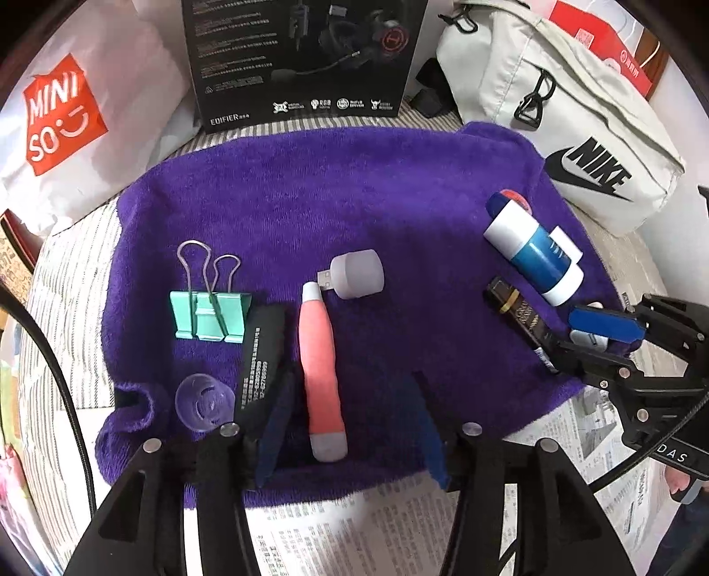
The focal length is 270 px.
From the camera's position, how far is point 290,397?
0.107 metres

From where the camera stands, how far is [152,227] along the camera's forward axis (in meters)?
0.131

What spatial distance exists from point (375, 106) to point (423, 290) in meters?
0.217

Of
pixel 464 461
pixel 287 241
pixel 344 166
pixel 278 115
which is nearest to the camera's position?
pixel 464 461

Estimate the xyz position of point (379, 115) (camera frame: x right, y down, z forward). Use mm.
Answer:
(31, -210, 244)

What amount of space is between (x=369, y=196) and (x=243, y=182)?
0.090 meters

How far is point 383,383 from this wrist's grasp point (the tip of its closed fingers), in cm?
1.7

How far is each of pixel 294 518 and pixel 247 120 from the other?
0.320 meters

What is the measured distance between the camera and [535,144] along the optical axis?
0.618 ft

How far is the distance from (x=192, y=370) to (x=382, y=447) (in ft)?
0.339

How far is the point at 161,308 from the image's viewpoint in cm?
12.5

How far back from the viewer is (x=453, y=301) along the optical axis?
155 millimetres

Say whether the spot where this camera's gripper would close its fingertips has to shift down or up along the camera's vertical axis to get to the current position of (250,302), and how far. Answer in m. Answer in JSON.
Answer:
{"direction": "up", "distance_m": 0.037}

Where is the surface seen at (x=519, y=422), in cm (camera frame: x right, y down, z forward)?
(9.2, 6.3, 11.9)

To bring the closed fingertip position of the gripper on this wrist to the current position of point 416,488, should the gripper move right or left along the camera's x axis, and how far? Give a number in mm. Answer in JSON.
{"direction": "right", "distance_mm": 35}

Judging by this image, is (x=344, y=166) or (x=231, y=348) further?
(x=344, y=166)

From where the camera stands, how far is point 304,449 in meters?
0.114

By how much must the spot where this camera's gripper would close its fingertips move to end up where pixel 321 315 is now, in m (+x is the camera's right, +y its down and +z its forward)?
(-0.014, -0.031, 0.000)

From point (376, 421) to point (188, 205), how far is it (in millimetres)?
177

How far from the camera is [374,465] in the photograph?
113mm

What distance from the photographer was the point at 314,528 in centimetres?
10.3

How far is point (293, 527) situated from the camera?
0.334 feet

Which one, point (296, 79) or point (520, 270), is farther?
point (296, 79)

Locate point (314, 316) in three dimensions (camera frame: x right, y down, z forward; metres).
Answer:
(-0.017, 0.004, 0.130)

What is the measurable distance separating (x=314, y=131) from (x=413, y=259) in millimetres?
114

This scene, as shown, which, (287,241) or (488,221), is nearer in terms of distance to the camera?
(287,241)

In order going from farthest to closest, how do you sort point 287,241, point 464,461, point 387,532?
point 287,241, point 387,532, point 464,461
